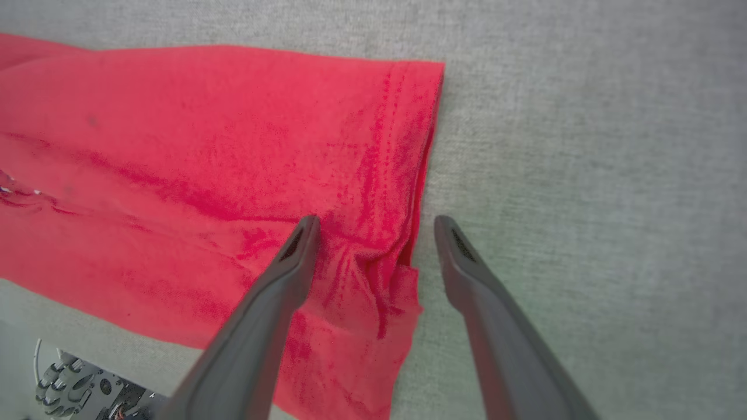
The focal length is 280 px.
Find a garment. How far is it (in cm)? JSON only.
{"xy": [204, 145], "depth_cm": 13.1}
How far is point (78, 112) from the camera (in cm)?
14.5
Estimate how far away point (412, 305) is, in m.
0.12
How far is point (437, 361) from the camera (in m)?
0.12
